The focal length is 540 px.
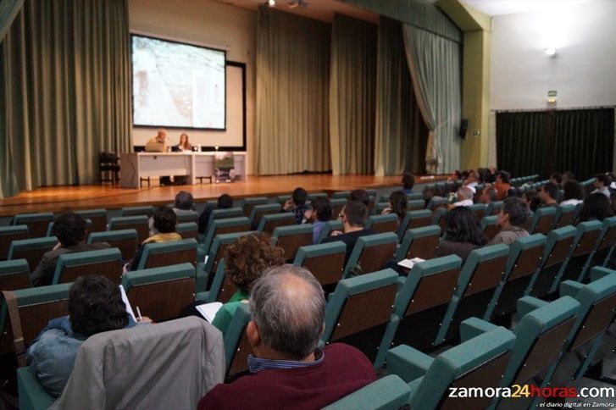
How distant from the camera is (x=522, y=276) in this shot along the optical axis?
12.4 feet

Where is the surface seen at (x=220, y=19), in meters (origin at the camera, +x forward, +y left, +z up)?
(12.89, 2.08, 4.42)

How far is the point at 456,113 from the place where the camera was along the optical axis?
15.0m

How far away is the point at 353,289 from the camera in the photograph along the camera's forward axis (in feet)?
8.14

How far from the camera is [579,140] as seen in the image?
44.8ft

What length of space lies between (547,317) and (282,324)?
106 centimetres

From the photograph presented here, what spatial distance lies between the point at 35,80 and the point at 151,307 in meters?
8.41

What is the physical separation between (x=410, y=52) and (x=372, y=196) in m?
7.04

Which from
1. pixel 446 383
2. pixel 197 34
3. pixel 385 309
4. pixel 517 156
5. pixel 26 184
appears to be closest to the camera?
pixel 446 383

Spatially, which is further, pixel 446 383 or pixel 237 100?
pixel 237 100

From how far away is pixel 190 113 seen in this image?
1222 cm

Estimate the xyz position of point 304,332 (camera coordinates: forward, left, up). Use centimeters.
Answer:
(140, 1, -33)

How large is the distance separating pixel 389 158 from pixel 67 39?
28.5ft

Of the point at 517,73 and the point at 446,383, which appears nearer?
the point at 446,383

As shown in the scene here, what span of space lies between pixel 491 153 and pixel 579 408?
13277mm

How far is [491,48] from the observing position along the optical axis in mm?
14820

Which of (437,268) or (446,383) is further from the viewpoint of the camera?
(437,268)

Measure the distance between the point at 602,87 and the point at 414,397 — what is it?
45.1 ft

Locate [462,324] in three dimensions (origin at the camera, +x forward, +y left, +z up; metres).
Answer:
(2.45, -0.70, -0.54)

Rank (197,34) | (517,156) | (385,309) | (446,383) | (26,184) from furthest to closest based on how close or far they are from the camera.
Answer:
(517,156) → (197,34) → (26,184) → (385,309) → (446,383)

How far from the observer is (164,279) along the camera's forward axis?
2.72 m

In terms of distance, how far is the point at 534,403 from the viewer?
219 cm

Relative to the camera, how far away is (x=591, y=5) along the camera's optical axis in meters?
12.9
